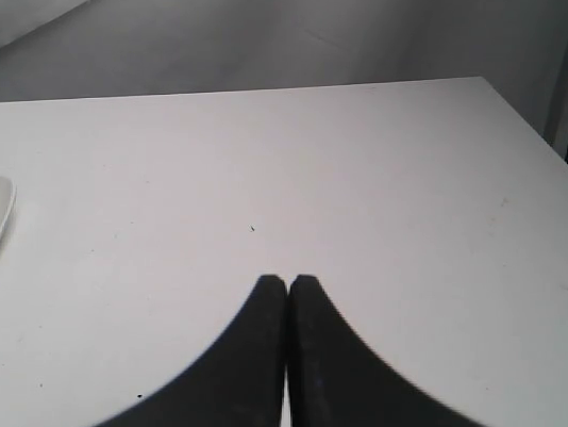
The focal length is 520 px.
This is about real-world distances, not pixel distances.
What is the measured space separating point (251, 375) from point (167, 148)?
501 millimetres

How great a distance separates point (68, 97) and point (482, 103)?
2.171 feet

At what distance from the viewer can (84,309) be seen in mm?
369

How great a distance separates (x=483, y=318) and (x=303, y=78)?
2.023 ft

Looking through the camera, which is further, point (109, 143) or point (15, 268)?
point (109, 143)

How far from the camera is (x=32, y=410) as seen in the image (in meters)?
0.306

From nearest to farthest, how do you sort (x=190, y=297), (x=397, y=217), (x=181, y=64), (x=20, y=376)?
(x=20, y=376)
(x=190, y=297)
(x=397, y=217)
(x=181, y=64)

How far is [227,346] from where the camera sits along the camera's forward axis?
84 millimetres

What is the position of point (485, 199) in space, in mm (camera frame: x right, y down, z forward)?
(179, -12, 468)

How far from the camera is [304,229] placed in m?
0.437

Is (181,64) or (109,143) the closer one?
(109,143)

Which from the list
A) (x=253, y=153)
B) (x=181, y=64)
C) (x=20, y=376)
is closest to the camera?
(x=20, y=376)

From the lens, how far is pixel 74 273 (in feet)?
1.308

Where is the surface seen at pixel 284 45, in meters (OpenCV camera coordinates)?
(0.001, -0.276, 0.852)

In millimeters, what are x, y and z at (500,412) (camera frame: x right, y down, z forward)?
(121, 111, 301)

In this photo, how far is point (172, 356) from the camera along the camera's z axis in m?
0.336

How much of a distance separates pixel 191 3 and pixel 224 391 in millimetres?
828

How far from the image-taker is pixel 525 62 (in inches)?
35.07

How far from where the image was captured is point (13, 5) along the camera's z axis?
2.583 feet

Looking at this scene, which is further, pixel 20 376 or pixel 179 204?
pixel 179 204

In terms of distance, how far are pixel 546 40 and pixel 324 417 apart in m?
0.969

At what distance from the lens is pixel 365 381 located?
0.241ft

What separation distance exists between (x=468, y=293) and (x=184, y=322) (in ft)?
0.654
